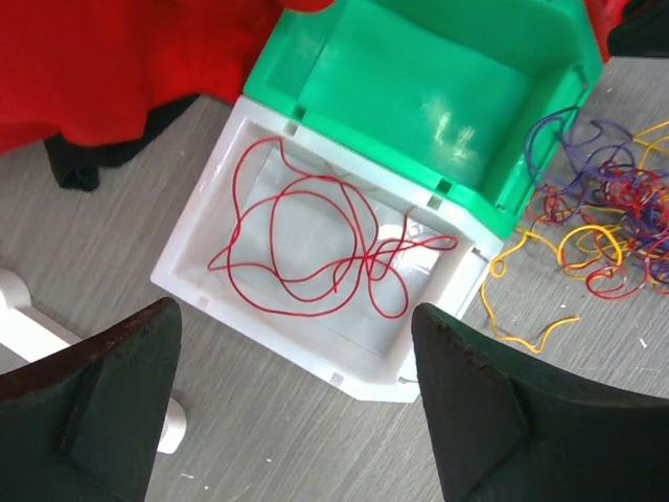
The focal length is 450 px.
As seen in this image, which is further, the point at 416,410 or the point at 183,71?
the point at 416,410

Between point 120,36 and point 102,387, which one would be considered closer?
point 102,387

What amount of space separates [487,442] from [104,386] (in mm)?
76

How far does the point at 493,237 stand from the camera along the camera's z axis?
0.917ft

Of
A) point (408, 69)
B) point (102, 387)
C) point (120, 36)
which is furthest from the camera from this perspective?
point (408, 69)

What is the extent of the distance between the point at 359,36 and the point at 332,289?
18.0 centimetres

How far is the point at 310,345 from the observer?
0.891 feet

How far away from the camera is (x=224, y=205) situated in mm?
274

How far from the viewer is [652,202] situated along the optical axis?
0.281 metres

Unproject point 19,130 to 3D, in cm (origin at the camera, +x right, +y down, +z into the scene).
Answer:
(-17.4, -6.7, 23.5)

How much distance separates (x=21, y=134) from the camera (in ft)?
0.801

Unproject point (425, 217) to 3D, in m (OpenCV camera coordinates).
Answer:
(0.054, -0.020, 0.274)

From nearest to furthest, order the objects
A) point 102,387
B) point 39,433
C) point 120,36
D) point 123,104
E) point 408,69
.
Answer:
point 39,433, point 102,387, point 120,36, point 123,104, point 408,69

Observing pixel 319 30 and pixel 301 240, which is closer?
pixel 319 30

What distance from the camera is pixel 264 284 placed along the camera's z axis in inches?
13.00

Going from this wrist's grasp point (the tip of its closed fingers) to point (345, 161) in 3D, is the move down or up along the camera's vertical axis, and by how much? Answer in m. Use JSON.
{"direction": "up", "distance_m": 0.068}

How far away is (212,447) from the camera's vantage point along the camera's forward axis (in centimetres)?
34.1

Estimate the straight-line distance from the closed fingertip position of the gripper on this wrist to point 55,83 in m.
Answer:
0.137

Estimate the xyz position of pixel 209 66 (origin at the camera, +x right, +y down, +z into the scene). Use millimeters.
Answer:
(-84, -123, 296)

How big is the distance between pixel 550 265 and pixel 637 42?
0.148 m

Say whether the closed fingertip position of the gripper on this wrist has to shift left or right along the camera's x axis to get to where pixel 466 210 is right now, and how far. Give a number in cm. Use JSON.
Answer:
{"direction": "right", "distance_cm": 8.4}

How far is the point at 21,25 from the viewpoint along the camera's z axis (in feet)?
0.464

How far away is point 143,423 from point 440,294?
0.696ft

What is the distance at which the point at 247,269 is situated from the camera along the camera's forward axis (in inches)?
13.01

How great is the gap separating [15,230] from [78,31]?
0.245 m

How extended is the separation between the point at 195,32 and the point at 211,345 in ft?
0.714

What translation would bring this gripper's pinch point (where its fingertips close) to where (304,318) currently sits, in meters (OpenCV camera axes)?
(-0.009, 0.030, 0.181)
